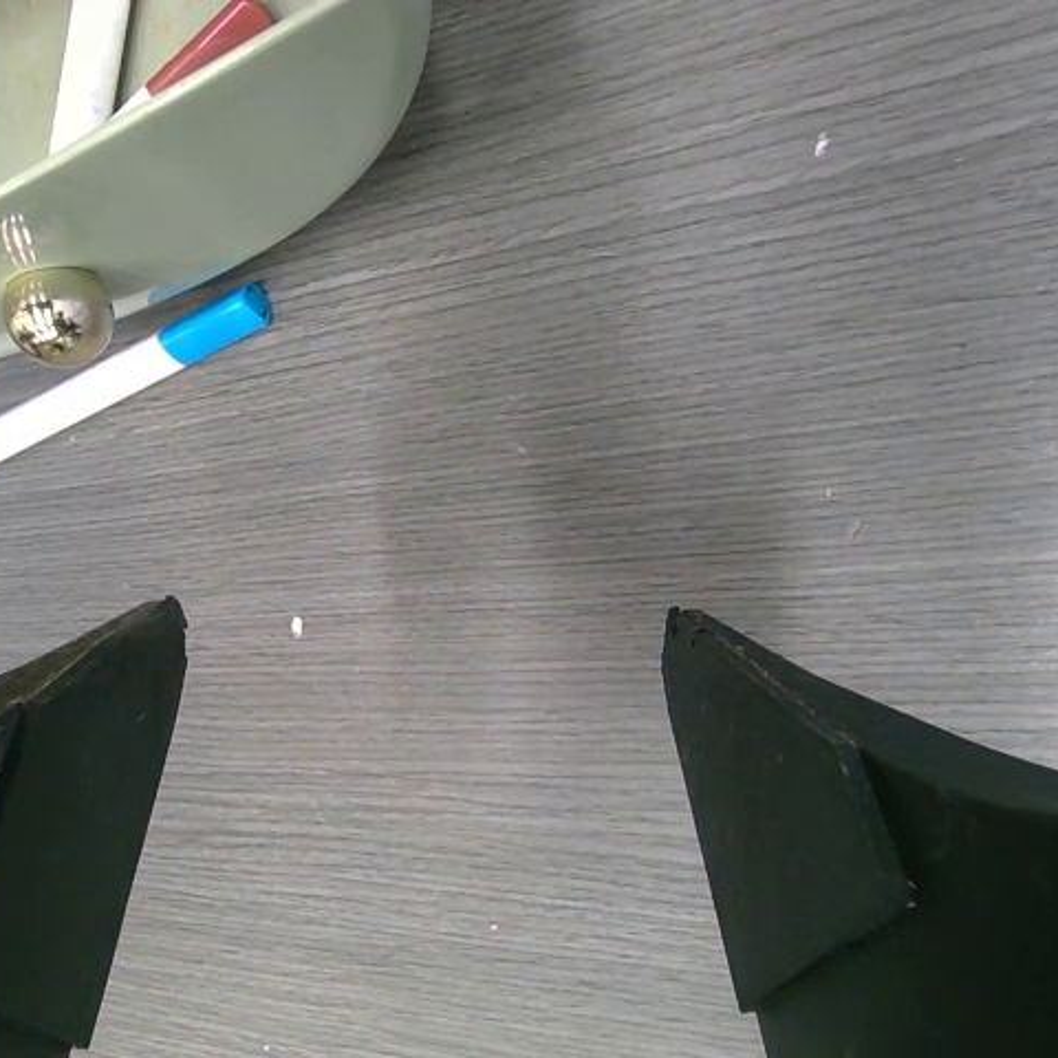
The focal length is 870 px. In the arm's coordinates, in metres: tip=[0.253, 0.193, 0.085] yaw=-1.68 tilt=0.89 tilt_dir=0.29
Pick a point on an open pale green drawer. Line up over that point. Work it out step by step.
Open pale green drawer: pixel (56, 177)
Where the gripper would land: (543, 582)
Offset right in the picture ≈ -0.056 m
Offset up in the picture ≈ 0.075 m
Picture right, in the arm's axes = (cos(yaw), sin(yaw)) = (cos(-1.68), sin(-1.68)) = (-0.109, -0.994)
Picture up, in the arm's axes = (-sin(yaw), cos(yaw)) = (0.994, -0.109)
Move = offset right × picture right + offset up × picture up = -0.056 × (-0.109, -0.994) + 0.075 × (0.994, -0.109) = (0.081, 0.047) m
New position = tip + move = (0.253, 0.193) + (0.081, 0.047) = (0.334, 0.240) m
Length of the move = √(0.081² + 0.047²) = 0.094 m
Lined up to begin with (within 0.02 m)? 0.094 ≥ 0.02, so no
